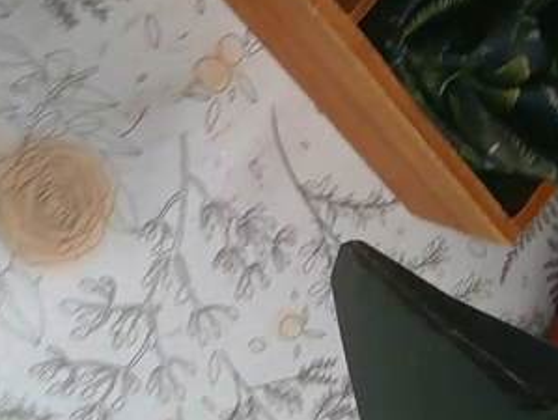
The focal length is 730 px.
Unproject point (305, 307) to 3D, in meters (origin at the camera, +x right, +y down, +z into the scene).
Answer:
(0.009, 0.034, 0.263)

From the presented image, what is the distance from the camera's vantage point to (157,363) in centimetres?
24.2

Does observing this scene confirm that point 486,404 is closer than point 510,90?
Yes

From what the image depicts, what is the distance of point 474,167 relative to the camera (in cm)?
22.9

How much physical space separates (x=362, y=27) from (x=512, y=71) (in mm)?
41

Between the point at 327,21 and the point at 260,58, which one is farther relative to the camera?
the point at 260,58

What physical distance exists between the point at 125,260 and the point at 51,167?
0.04 m

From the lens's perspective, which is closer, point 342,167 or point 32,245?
point 32,245

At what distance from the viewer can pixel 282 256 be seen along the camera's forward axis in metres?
0.26

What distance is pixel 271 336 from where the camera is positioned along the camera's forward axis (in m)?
0.26

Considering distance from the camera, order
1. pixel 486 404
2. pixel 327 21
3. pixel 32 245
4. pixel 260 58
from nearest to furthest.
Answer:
1. pixel 486 404
2. pixel 327 21
3. pixel 32 245
4. pixel 260 58

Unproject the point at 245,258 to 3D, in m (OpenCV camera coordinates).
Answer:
(-0.012, 0.016, 0.249)

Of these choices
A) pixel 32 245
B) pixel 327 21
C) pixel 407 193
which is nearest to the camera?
pixel 327 21

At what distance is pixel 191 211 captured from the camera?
23.7 cm

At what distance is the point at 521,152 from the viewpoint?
0.19 m

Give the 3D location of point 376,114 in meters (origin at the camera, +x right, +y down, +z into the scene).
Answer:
(0.028, -0.028, 0.219)

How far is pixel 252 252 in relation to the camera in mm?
250

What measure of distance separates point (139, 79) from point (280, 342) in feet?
0.35

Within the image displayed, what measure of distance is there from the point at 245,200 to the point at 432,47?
0.09 m

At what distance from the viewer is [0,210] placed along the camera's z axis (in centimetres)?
20.9

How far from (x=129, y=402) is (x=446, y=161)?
0.416 feet

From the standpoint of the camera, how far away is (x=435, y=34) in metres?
0.19

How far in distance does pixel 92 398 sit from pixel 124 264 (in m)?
0.05
